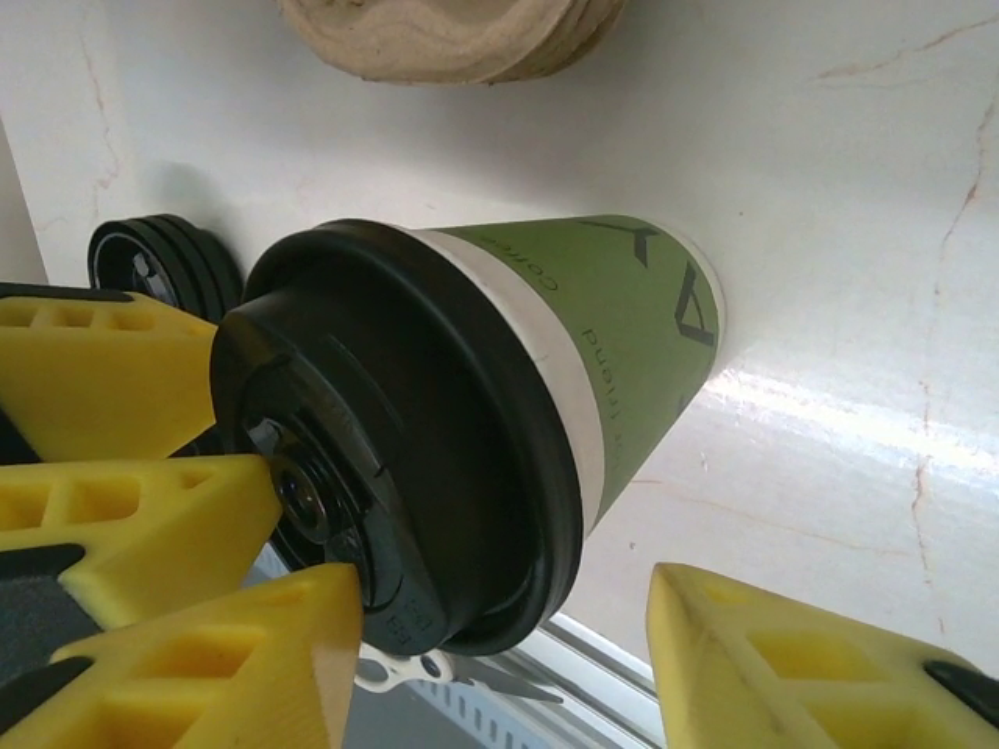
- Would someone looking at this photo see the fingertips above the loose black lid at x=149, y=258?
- No.
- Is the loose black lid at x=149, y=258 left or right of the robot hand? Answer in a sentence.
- The lateral correction needed for the loose black lid at x=149, y=258 is to the left.
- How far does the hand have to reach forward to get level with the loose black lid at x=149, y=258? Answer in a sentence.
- Depth-wise, along the approach, the loose black lid at x=149, y=258 lies in front of the fingers by 254 mm.
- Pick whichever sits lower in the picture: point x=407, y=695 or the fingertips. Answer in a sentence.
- In the picture, point x=407, y=695 appears lower than the fingertips.
